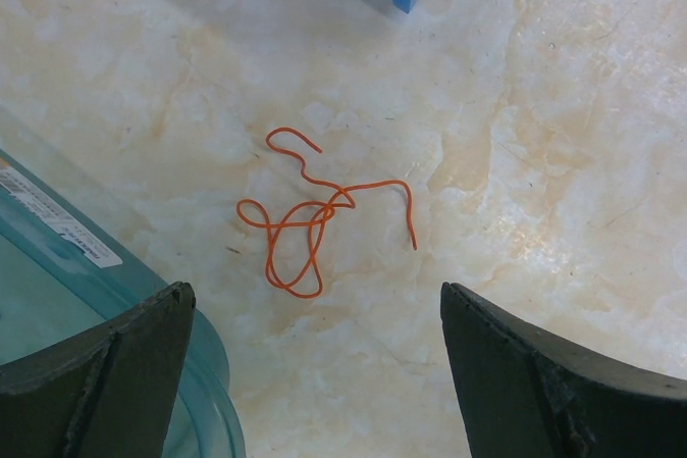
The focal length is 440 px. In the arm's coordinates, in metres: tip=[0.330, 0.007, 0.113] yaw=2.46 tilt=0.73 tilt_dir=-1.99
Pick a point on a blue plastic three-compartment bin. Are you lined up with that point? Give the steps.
Blue plastic three-compartment bin: pixel (4, 273)
Going straight down, the gripper lands at: (356, 243)
Offset right in the picture ≈ -0.228 m
Offset up in the picture ≈ -0.027 m
Picture right, in the arm's axes = (cos(yaw), sin(yaw)) = (cos(2.46), sin(2.46)) = (-0.777, 0.630)
Picture up, in the arm's axes = (-sin(yaw), cos(yaw)) = (-0.630, -0.777)
Move = offset right × picture right + offset up × picture up = -0.228 × (-0.777, 0.630) + (-0.027) × (-0.630, -0.777) = (0.194, -0.123) m
Target = tip + move = (0.330, 0.007) + (0.194, -0.123) = (0.524, -0.116) m
Length of the move = √(0.194² + (-0.123)²) = 0.230 m
Lined up (within 0.02 m)? 0.230 ≥ 0.02, so no
